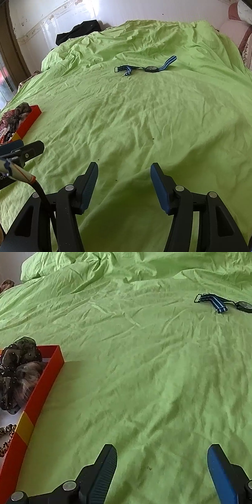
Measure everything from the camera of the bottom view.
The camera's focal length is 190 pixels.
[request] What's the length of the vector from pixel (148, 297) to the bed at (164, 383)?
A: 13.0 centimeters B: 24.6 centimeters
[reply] B
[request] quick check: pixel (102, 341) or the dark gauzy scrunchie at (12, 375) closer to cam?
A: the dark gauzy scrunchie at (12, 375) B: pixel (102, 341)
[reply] A
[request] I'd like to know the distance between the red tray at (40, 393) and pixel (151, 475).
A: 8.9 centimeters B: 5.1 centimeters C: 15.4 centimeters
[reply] C
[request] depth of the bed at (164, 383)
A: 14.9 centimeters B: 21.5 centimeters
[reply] B
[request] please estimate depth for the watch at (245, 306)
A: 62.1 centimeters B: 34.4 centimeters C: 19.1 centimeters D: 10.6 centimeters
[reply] B
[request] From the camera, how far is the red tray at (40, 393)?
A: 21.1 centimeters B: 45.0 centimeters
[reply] A
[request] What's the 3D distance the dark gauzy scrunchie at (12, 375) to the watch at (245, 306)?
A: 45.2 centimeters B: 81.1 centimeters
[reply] A
